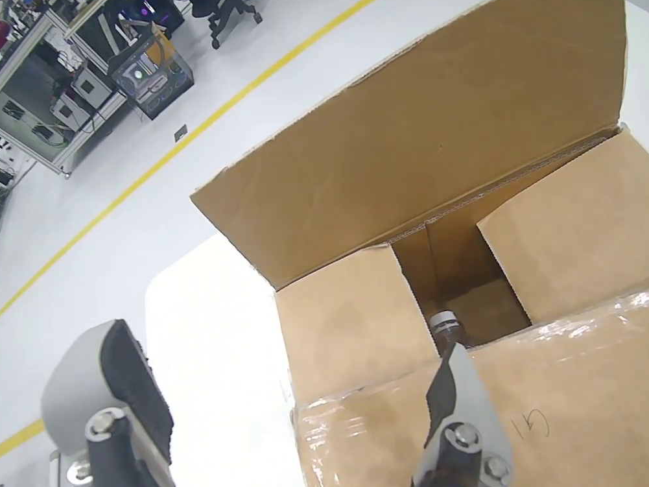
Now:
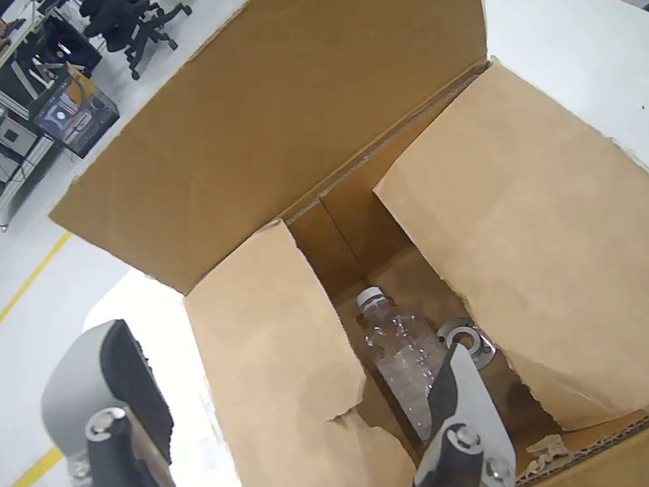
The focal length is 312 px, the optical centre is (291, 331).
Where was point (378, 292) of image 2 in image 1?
[452, 317]
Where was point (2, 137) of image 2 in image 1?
[79, 87]
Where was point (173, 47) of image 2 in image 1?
[257, 20]
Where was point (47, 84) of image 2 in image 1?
[130, 41]
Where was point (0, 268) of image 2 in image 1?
[58, 213]
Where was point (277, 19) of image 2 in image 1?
[442, 62]
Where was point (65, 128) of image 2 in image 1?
[140, 87]
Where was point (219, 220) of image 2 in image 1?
[329, 229]
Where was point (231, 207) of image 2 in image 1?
[344, 219]
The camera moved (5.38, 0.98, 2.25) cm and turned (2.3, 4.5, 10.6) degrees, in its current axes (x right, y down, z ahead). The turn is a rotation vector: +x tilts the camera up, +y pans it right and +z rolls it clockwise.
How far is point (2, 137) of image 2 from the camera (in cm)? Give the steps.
Match in image 1: (79, 87)
Lens distortion: too large to triangulate
Depth by eye ≈ 241.9 cm
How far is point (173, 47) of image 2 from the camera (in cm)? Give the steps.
Match in image 1: (257, 20)
Lens distortion: too large to triangulate
Depth by eye ≈ 219.1 cm
